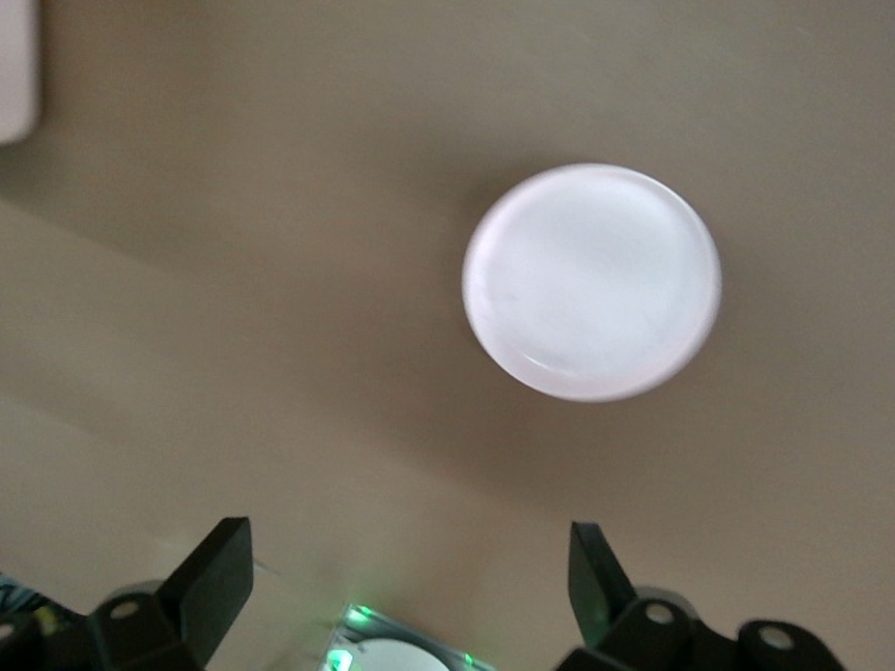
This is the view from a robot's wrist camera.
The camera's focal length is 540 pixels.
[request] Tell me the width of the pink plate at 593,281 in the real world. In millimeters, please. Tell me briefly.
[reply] For the pink plate at 593,281, the width is 185 mm.
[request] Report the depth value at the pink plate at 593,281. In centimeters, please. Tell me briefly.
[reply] The range from the camera to the pink plate at 593,281 is 42.0 cm.
